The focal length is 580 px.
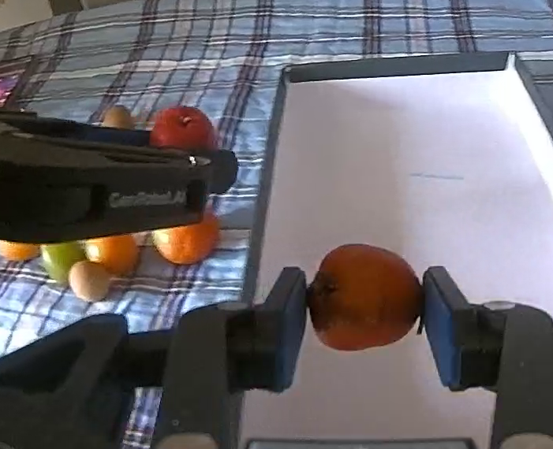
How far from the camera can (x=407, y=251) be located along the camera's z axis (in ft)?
1.034

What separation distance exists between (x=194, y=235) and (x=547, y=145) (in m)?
0.218

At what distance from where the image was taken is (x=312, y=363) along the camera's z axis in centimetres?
27.4

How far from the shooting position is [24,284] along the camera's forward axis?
1.135ft

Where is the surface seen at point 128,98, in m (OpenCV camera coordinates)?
(-0.131, -0.107, 0.497)

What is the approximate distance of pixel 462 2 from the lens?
52.0cm

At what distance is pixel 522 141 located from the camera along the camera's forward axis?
0.366 metres

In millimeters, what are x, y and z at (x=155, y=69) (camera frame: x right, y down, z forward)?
(-116, -141, 528)

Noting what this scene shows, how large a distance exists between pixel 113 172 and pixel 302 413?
15.6 cm

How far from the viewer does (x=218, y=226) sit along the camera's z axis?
13.57 inches

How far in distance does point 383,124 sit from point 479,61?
3.32 inches

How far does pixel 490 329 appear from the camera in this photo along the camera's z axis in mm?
94

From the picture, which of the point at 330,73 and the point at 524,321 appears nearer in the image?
the point at 524,321

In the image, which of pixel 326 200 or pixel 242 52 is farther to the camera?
pixel 242 52

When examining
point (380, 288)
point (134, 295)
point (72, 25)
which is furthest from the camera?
point (72, 25)

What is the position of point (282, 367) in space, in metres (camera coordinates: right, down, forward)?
(0.000, 0.024, 0.095)

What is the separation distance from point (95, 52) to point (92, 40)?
0.074 ft

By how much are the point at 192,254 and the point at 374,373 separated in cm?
12.7

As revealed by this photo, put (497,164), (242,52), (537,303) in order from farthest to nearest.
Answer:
(242,52) > (497,164) > (537,303)

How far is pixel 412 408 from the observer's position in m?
0.247

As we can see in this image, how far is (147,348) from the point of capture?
0.293 feet

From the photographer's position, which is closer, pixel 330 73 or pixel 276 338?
pixel 276 338

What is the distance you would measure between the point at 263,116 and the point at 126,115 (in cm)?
11.0
